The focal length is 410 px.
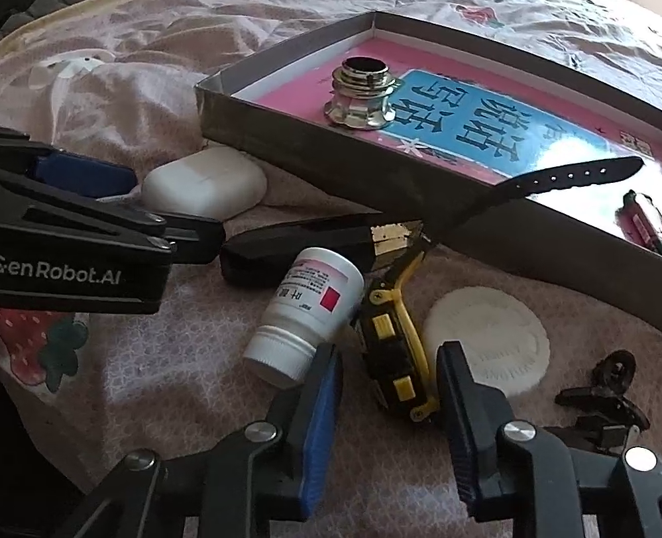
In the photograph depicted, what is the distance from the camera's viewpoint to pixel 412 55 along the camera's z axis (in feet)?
1.022

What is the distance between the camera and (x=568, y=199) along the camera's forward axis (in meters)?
0.191

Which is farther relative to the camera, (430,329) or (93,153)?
(93,153)

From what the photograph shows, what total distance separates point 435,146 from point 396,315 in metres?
0.137

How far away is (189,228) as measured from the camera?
0.480ft

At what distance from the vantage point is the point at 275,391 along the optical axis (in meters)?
0.131

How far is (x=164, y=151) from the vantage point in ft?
0.661

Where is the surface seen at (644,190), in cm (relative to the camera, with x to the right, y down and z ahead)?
(20.2, -5.0, 20.4)

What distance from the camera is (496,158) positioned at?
0.212 meters

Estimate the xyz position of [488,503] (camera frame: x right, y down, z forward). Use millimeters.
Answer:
(27, 44, 62)

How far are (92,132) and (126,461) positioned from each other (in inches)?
8.71

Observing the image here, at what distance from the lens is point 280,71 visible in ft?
0.836

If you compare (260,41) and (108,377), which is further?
(260,41)

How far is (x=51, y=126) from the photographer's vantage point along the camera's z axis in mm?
223

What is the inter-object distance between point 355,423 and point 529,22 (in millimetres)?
575

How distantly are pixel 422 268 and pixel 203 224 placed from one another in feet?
0.298

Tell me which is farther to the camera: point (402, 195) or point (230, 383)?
point (402, 195)

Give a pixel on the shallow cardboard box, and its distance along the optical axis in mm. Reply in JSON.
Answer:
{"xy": [562, 264], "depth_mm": 150}
